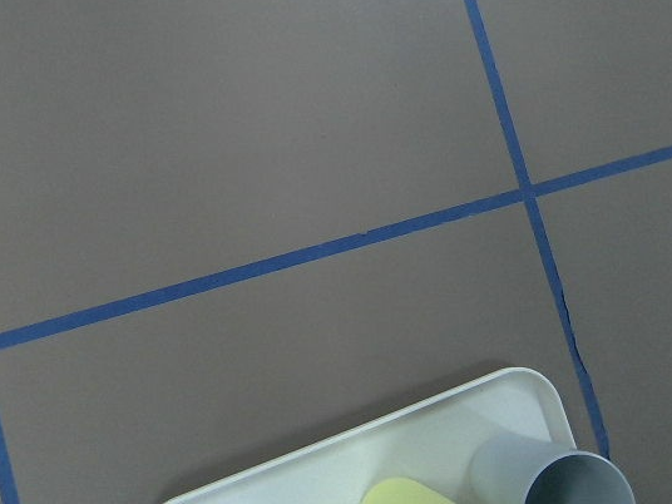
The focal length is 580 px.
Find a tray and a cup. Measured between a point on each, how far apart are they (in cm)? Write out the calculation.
Tray: pixel (425, 441), depth ≈ 40.9 cm
Cup: pixel (514, 469), depth ≈ 36.0 cm
Offset in the image plane ≈ 4.5 cm
Depth offset = 40.9 − 36.0 = 4.9 cm
Distance = √(offset in the image plane² + depth offset²) = √(4.5² + 4.9²) = 6.7 cm
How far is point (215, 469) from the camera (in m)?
0.39
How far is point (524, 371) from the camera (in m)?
0.42
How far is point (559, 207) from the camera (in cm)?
44.7
